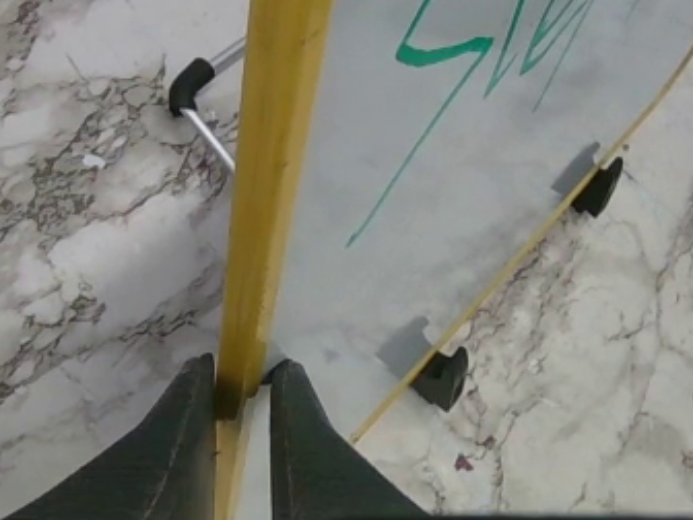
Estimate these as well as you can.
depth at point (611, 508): 37.7 centimetres
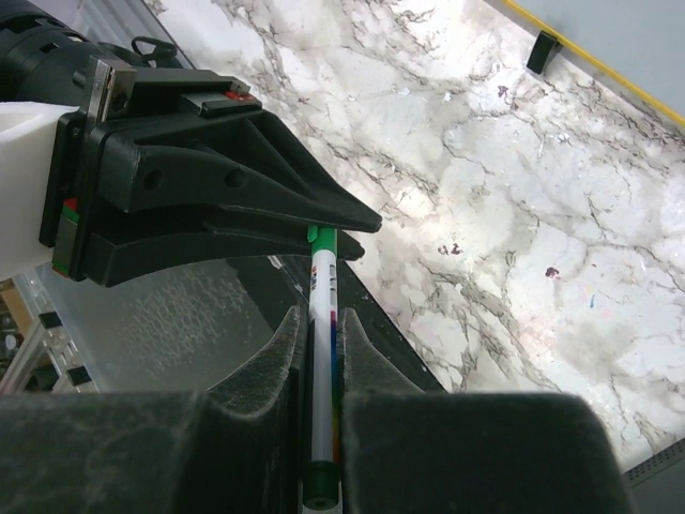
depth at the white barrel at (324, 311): 14.4 centimetres
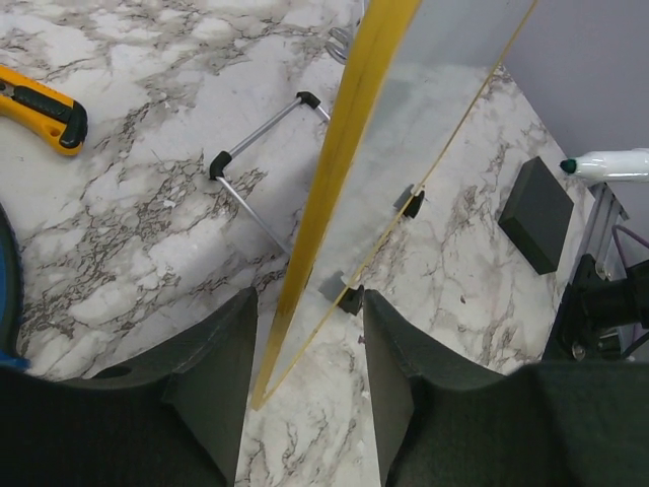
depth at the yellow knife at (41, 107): 25.2 centimetres
